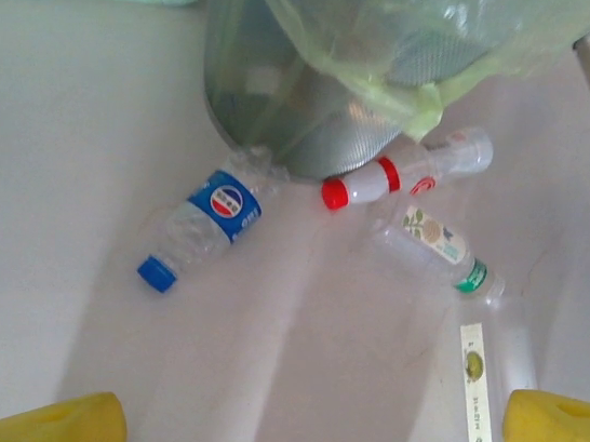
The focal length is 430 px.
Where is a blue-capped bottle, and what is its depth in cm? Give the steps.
Location: (225, 206)
Endpoints: (147, 282), (270, 161)
Size in the image = sqrt((270 - 147)**2 + (282 - 161)**2) = 173 px
Physical size ~ 15.1 cm
Distance from the camera = focal length * physical size / size in the image = 430 * 15.1 / 173 = 37.5 cm
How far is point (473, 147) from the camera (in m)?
0.47
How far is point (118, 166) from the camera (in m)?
0.40
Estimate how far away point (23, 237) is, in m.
0.35
